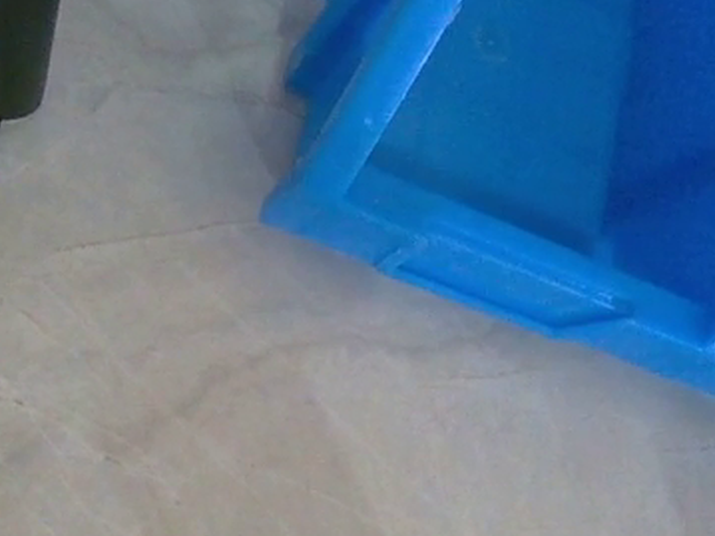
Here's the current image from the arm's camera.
Which is the closer of the two, the spot at (16,477) or the spot at (154,146)?
A. the spot at (154,146)
B. the spot at (16,477)
=> B
Tell me how far it is between the table seen at (124,465) and the blue tray seen at (461,254).
A. 56.6 centimetres
B. 11.7 centimetres
C. 19.7 centimetres
D. 33.4 centimetres
=> B
Which one is closer up, the spot at (275,208) or the spot at (700,230)?
A. the spot at (275,208)
B. the spot at (700,230)
=> A
How far away from the viewer does the blue tray seen at (461,254) sit?
A. 47.8 centimetres
B. 16.2 centimetres
C. 23.2 centimetres
D. 33.3 centimetres
=> C
How far from the camera would you say the table seen at (124,465) is?
A. 22.2 centimetres
B. 15.3 centimetres
C. 7.2 centimetres
D. 10.5 centimetres
=> A
Is the spot at (234,363) nearer than 40 centimetres to the camera or not?
A. Yes
B. No
=> A
